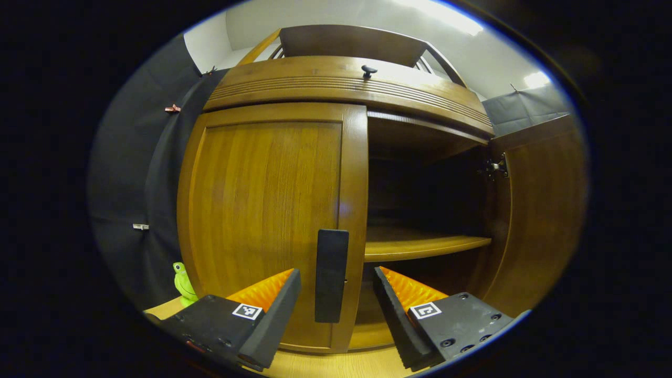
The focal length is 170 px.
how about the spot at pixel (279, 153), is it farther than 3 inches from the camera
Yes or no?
Yes.
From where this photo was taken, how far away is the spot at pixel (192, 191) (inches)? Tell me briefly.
7 inches.
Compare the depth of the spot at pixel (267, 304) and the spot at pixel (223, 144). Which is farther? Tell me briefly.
The spot at pixel (223, 144), it's more distant.
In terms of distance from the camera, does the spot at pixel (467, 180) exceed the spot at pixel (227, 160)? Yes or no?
Yes.
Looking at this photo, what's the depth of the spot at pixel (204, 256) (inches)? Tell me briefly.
7 inches or so.
